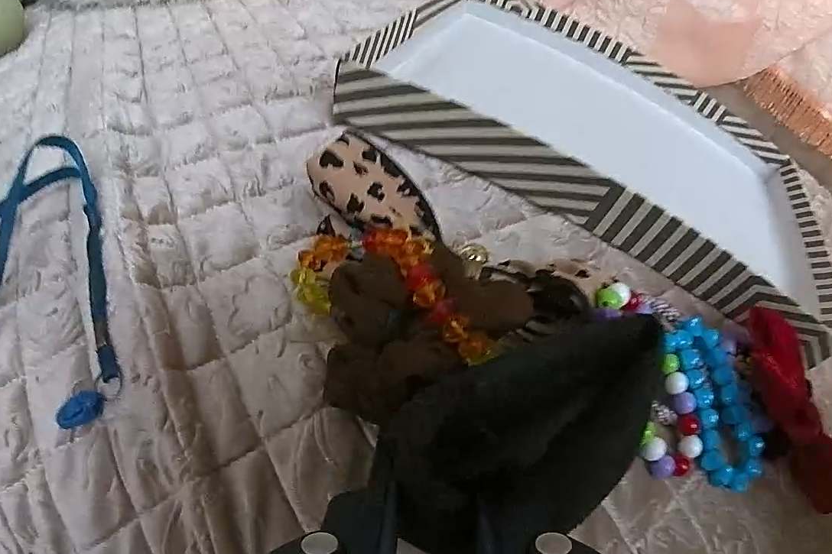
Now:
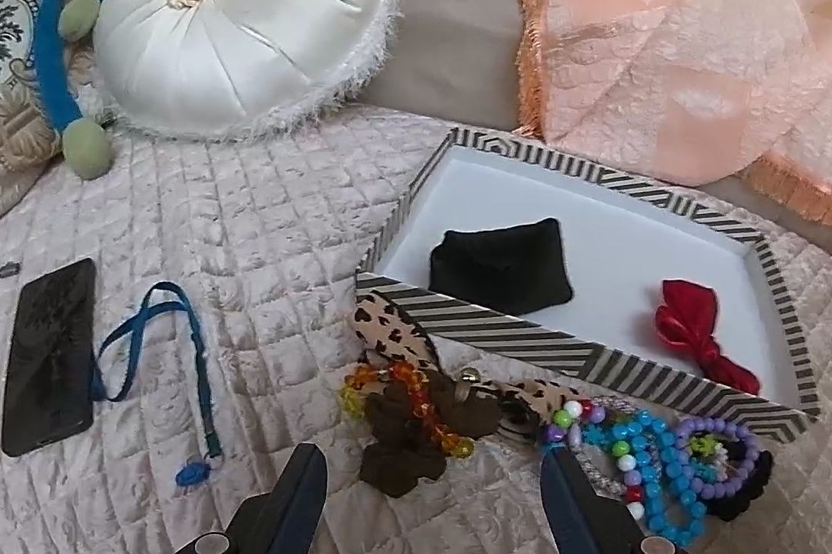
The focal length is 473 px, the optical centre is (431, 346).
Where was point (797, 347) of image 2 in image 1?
[821, 267]
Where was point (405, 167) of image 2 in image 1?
[372, 24]
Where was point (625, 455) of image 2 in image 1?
[675, 372]
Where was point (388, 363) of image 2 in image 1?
[363, 232]
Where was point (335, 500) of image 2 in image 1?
[287, 439]
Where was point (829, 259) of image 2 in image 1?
[820, 187]
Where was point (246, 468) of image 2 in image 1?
[154, 396]
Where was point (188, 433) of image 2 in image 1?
[75, 347]
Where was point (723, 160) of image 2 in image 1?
[725, 65]
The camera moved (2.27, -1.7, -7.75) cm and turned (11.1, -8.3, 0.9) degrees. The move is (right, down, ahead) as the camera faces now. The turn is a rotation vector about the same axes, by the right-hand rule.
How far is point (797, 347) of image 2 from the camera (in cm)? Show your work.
Same point in image 1: (821, 267)
Lens distortion: too large to triangulate
Depth ≈ 28.9 cm
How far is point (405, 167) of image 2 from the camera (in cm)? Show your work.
Same point in image 1: (372, 24)
Lens distortion: too large to triangulate
Depth ≈ 43.2 cm
